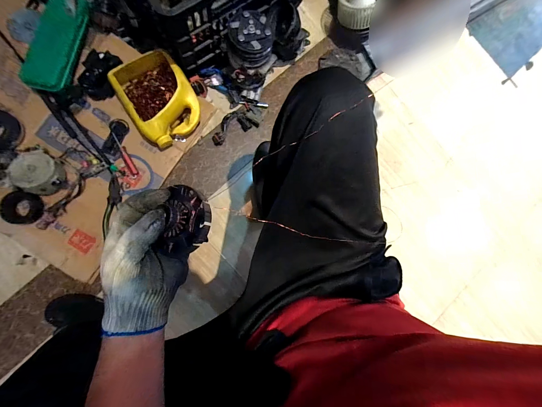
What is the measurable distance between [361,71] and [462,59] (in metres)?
0.524

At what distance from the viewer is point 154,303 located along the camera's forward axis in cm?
26.2

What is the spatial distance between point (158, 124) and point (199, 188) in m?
0.207

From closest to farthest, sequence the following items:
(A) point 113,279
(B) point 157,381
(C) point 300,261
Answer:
(A) point 113,279 < (B) point 157,381 < (C) point 300,261

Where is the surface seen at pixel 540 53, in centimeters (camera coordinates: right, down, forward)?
(102.4, -57.0, 95.2)

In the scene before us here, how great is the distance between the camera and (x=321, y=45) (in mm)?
860

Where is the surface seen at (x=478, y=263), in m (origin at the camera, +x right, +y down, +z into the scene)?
(0.748, 0.216, 0.905)

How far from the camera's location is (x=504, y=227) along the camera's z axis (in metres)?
0.920

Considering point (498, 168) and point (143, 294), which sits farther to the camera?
point (498, 168)

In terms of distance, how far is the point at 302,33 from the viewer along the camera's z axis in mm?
719

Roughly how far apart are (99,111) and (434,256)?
1193 millimetres

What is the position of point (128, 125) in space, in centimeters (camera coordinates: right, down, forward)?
(-43.5, -23.8, 76.5)

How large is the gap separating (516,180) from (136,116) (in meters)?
1.324

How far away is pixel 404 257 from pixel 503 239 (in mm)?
418

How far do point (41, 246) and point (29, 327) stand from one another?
22.5 centimetres

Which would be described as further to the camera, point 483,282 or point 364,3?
point 483,282

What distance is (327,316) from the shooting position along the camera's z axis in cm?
35.5

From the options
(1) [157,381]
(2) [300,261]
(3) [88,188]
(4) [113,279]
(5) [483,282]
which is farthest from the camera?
(5) [483,282]

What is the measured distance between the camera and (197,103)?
0.734 m

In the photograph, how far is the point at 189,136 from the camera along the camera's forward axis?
0.781m

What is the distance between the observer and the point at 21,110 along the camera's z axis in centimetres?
76.9

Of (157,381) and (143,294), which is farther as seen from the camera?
(157,381)

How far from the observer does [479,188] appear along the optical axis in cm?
90.9
